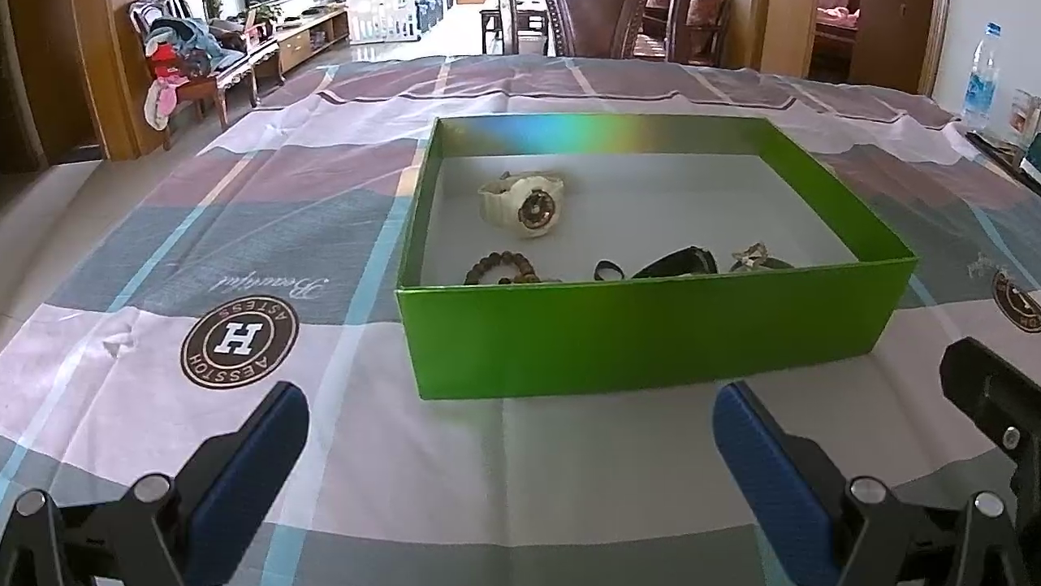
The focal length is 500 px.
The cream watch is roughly 5.7 centimetres across.
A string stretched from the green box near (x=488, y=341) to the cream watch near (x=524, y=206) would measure 14.2 centimetres.
